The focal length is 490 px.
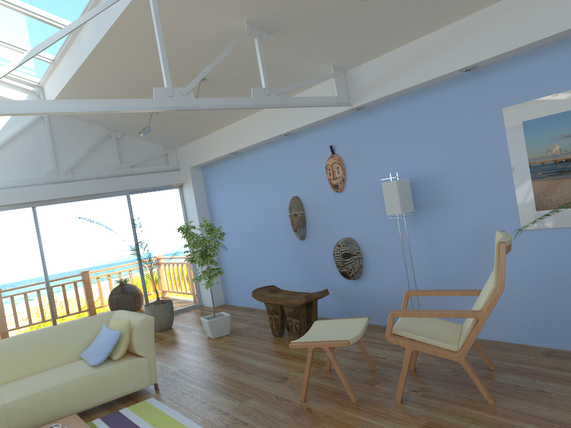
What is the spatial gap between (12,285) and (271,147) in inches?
150

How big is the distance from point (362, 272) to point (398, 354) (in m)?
1.21

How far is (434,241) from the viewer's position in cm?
443

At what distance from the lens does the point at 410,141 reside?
4.48 m

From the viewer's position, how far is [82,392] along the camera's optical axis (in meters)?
3.88

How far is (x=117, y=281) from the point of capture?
7.22 metres

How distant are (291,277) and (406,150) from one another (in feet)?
8.04

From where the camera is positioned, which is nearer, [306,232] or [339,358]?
[339,358]

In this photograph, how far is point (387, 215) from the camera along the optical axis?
15.9 ft

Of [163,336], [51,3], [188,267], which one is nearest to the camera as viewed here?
[51,3]

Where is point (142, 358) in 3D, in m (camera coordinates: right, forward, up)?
(-1.22, 4.22, -1.23)

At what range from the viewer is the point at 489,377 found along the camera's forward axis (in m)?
3.40

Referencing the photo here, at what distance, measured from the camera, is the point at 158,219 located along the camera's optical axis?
25.3ft

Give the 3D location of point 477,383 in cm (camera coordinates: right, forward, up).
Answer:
(118, 303, -104)

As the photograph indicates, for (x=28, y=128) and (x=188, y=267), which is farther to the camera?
(x=188, y=267)

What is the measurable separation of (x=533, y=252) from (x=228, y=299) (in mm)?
4939

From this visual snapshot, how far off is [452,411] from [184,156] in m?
5.76

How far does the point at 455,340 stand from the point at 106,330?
2.93m

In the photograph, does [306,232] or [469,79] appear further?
[306,232]

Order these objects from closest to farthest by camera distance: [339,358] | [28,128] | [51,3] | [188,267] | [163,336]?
[339,358]
[51,3]
[163,336]
[28,128]
[188,267]

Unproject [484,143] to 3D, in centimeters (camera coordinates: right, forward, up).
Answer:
(158, 391, 56)

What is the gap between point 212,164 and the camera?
24.4 ft

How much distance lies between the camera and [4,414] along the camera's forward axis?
3.57 meters
